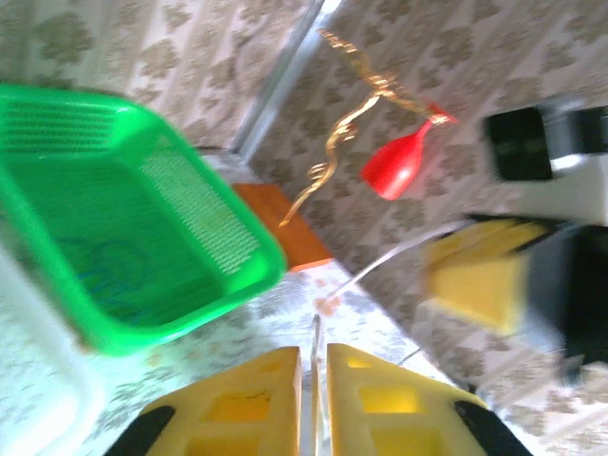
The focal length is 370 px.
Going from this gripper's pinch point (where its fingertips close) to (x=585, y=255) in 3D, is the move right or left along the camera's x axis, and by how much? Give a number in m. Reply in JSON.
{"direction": "right", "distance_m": 0.134}

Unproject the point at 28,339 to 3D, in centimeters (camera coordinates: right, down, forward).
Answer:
(-20.0, 7.9, 26.2)

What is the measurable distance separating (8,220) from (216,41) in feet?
1.380

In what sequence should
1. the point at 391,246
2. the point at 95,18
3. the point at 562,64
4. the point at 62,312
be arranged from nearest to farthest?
1. the point at 62,312
2. the point at 95,18
3. the point at 562,64
4. the point at 391,246

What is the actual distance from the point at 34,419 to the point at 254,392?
0.269 meters

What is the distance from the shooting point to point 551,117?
0.183 meters

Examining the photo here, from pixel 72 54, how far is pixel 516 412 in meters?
0.931

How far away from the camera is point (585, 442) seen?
639 millimetres

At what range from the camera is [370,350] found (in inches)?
24.33

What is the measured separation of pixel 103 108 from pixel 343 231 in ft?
1.644

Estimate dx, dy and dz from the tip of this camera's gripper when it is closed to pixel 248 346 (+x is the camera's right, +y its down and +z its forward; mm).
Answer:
(-79, 120, 390)

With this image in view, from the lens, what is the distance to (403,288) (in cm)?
76.0

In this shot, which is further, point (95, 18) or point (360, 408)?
point (95, 18)

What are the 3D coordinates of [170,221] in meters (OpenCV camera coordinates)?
(-0.207, -0.010, 0.560)

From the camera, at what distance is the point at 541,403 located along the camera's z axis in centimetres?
66.1

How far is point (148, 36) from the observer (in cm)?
53.8

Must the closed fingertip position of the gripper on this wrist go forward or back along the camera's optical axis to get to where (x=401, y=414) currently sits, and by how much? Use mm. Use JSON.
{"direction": "back", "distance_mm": 34}

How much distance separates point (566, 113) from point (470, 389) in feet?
2.223

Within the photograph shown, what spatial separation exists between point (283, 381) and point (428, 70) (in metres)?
0.703

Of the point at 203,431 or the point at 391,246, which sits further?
the point at 391,246

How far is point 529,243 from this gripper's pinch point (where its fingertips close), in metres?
0.121

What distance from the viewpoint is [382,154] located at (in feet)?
2.132

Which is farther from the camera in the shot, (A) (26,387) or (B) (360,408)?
(A) (26,387)

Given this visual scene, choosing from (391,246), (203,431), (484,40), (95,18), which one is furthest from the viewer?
(391,246)

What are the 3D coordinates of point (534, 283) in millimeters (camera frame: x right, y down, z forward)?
(98, 24, 159)

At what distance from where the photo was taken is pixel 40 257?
0.318 metres

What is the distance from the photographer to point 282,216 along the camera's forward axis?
2.397ft
